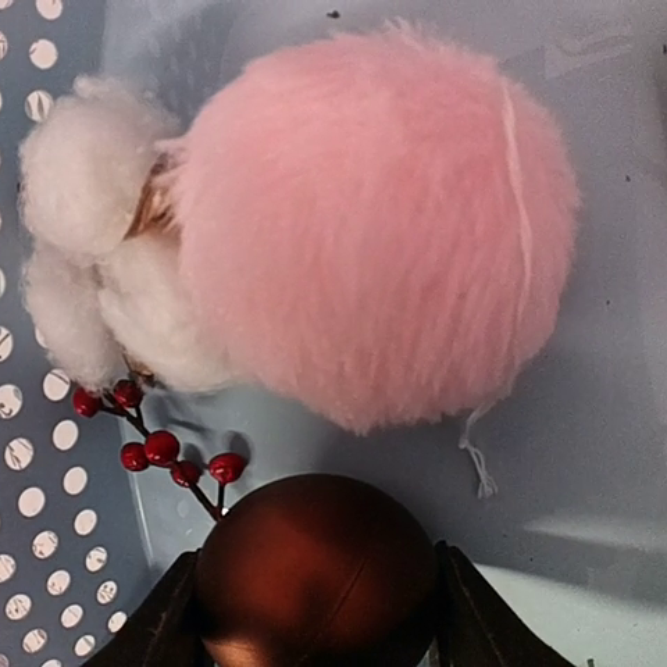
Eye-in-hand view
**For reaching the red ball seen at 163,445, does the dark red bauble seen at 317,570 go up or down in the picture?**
up

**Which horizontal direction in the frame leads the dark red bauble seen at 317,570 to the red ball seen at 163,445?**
left

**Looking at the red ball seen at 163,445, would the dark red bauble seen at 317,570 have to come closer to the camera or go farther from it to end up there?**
farther

